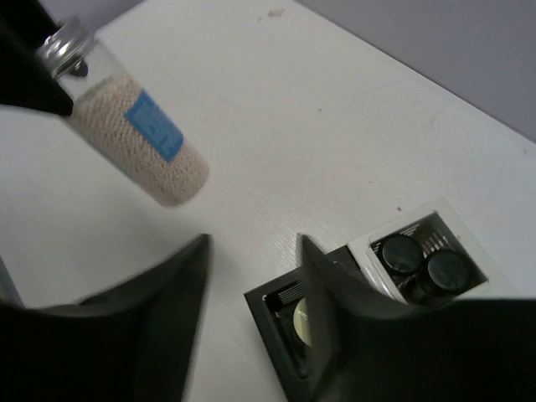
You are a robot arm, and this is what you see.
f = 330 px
In this image, the depth of the black-lidded jar seen at column 400, row 255 is roughly 0.301 m.
The real-world width of the black-lidded jar seen at column 400, row 255 is close to 0.038 m.
